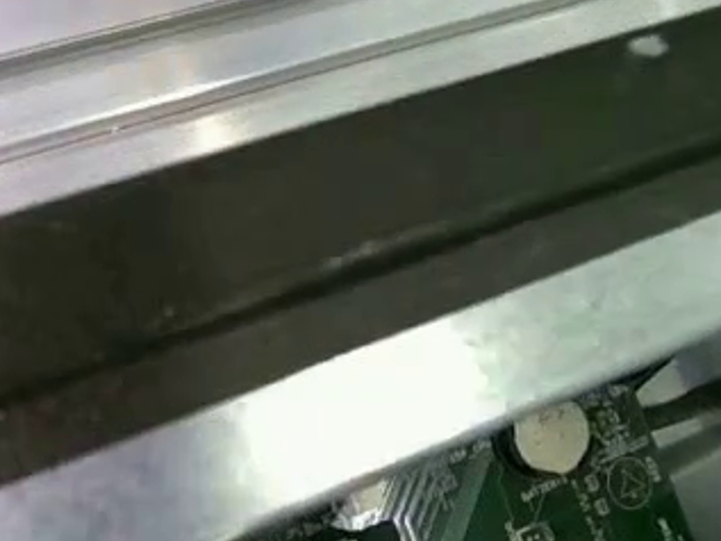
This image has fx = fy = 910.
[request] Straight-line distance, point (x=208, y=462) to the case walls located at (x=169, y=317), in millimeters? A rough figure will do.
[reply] 7 millimeters
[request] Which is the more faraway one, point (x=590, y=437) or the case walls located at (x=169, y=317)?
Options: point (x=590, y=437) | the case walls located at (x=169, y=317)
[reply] point (x=590, y=437)
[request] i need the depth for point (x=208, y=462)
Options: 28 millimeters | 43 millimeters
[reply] 43 millimeters
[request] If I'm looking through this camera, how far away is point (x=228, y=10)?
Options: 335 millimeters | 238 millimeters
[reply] 238 millimeters
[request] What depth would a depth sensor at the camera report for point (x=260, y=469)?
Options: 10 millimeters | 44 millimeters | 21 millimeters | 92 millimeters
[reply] 44 millimeters
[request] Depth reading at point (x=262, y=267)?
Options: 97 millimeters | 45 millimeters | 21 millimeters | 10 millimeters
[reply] 45 millimeters
